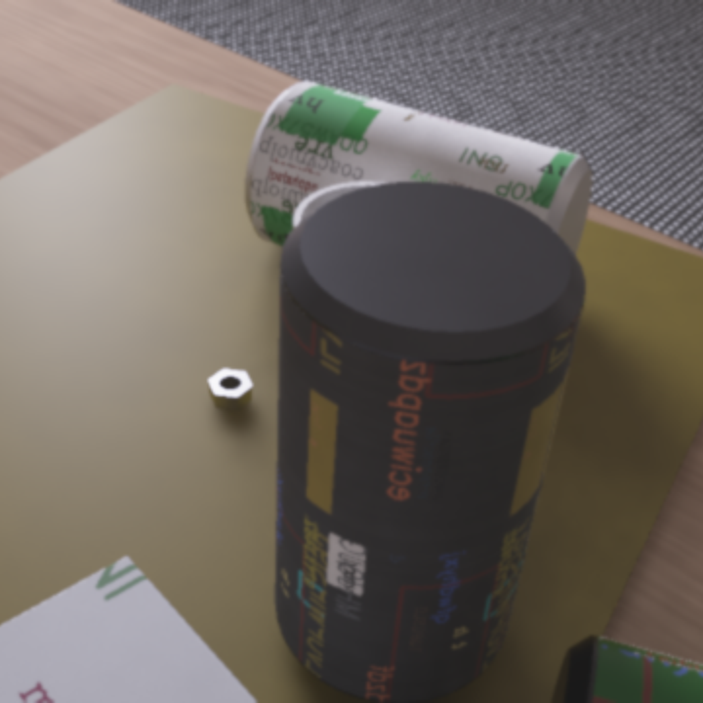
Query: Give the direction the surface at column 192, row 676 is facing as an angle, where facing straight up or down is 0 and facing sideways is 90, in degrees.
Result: 0°.
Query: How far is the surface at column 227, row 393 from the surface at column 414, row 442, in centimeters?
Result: 15.5cm.
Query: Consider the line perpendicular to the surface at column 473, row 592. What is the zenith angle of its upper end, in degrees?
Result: 90°.
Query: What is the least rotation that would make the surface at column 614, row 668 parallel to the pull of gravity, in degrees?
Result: 69°.
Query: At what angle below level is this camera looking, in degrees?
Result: 38°.
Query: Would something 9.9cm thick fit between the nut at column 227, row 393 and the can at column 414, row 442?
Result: No.
